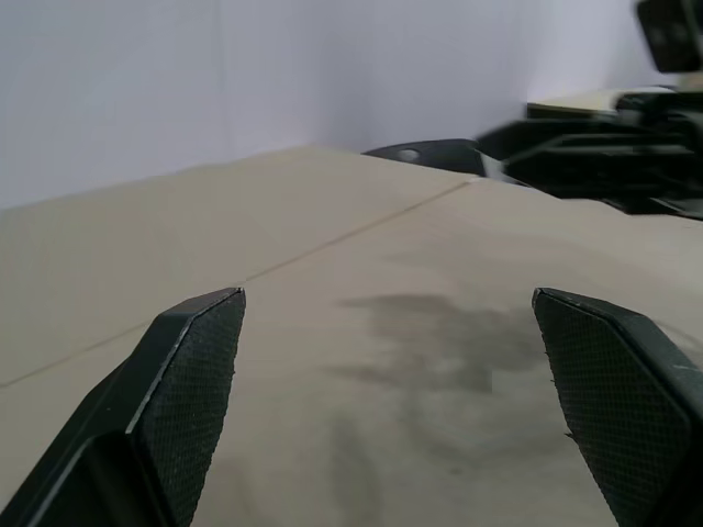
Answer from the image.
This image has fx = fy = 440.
Which is the more faraway one, the surface at (350, 438) or the surface at (571, 356)?
the surface at (350, 438)
Could you check which is nearer to the camera, the surface at (689, 145) or the surface at (547, 346)?
the surface at (547, 346)
How far from the surface at (547, 346) is the surface at (636, 101) in m?
0.170 m
